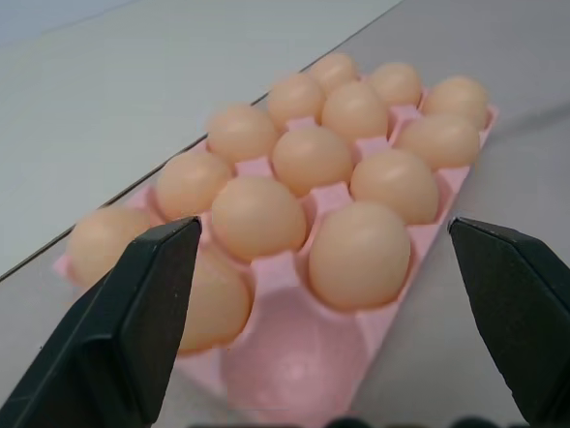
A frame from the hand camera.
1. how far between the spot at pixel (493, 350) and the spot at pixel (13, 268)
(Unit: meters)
0.223 metres
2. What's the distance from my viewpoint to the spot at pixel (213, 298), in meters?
0.133 metres
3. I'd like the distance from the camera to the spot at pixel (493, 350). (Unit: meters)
0.084 metres
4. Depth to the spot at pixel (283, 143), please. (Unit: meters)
0.186 metres
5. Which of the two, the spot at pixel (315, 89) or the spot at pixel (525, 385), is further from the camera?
The spot at pixel (315, 89)
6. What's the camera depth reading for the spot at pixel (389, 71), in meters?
0.243 metres
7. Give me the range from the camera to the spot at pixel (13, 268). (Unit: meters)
0.202 metres
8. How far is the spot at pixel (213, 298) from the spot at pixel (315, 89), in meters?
0.149 metres
